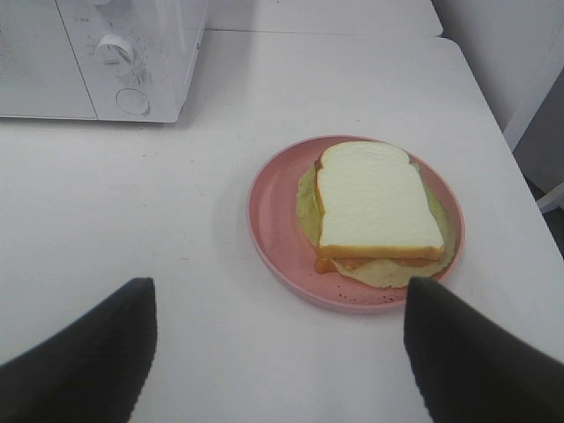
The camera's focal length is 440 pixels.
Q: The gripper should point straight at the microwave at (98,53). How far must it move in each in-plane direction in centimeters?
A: 17.2 cm to the left and 4.7 cm up
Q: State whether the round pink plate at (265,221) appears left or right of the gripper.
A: left
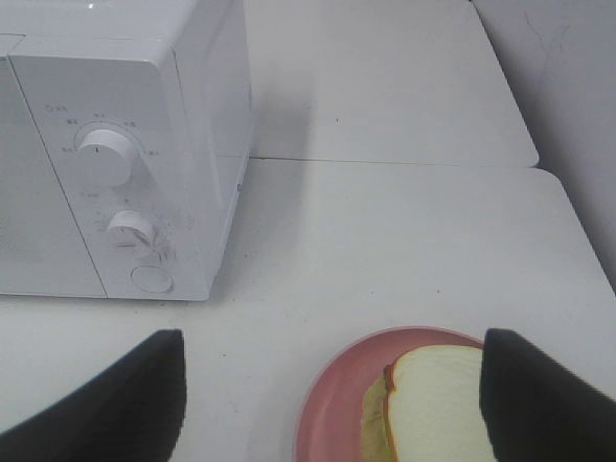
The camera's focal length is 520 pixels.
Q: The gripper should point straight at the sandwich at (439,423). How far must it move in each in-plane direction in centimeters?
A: 7.8 cm to the right and 18.6 cm down
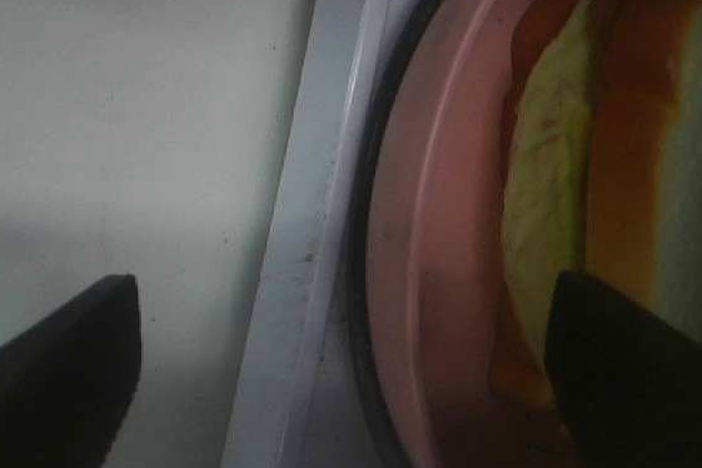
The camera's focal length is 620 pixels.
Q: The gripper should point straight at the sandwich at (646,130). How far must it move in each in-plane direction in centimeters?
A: 7.8 cm to the right and 2.1 cm up
